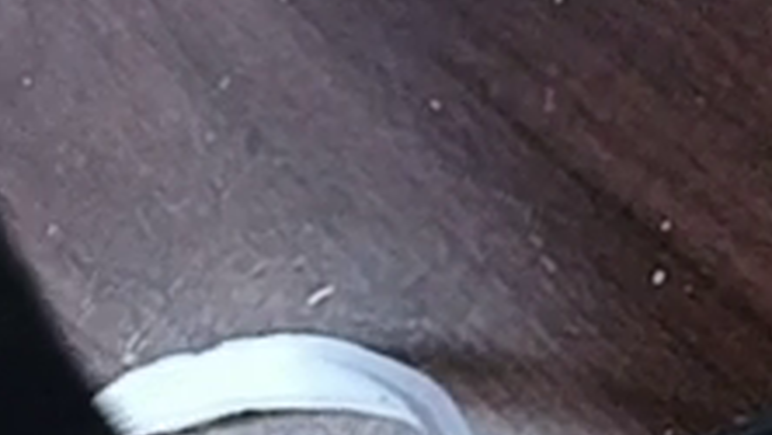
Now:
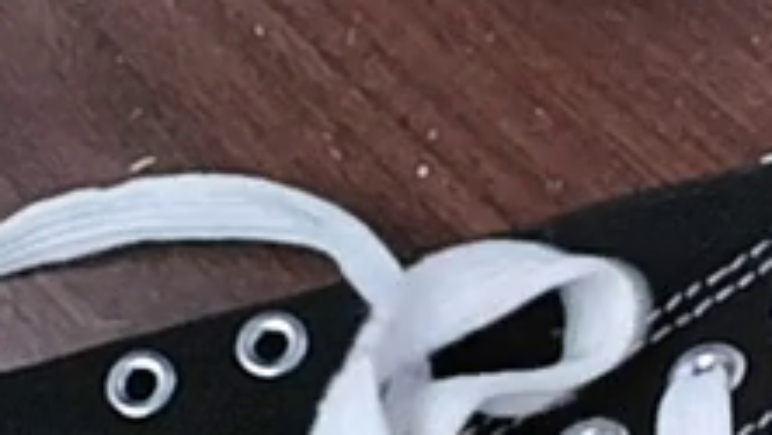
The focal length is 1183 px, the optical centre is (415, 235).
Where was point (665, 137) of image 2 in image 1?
out of view
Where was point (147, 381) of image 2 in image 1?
out of view
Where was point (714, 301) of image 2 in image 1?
out of view
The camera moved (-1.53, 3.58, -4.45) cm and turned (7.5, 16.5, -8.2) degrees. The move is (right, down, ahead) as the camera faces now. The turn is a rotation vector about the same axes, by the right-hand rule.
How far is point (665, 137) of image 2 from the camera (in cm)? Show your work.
In image 1: out of view, so can't triangulate
Depth by eye ~ 18.7 cm
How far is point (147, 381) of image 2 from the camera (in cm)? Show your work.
In image 1: out of view, so can't triangulate
Depth by eye ~ 14.5 cm
